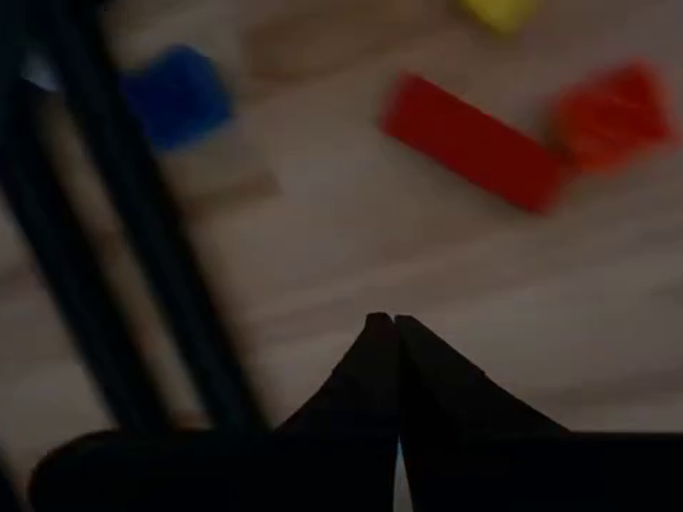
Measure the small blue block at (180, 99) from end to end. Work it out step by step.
Real size ≈ 3.6 cm
Edge pixels: (157, 59), (201, 137)
Size in pixels = √((201 − 157)² + (137 − 59)²) = 90 px
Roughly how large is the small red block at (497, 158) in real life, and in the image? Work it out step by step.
Real size ≈ 7.4 cm
Edge pixels: (393, 98), (557, 192)
Size in pixels = √((557 − 393)² + (192 − 98)²) = 189 px
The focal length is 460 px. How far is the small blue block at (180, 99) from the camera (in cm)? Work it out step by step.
Depth = focal length × real size / size in pixels = 460 × 3.6 / 90 = 18.4 cm
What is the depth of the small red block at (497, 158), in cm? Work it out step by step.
Depth = focal length × real size / size in pixels = 460 × 7.4 / 189 = 18.0 cm
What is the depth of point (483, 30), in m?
0.18
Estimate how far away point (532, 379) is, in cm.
21.4
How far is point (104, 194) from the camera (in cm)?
23.0
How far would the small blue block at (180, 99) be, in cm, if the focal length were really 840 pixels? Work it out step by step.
Depth = focal length × real size / size in pixels = 840 × 3.6 / 90 = 33.6 cm
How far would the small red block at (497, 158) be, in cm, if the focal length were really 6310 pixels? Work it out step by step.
Depth = focal length × real size / size in pixels = 6310 × 7.4 / 189 = 247.1 cm
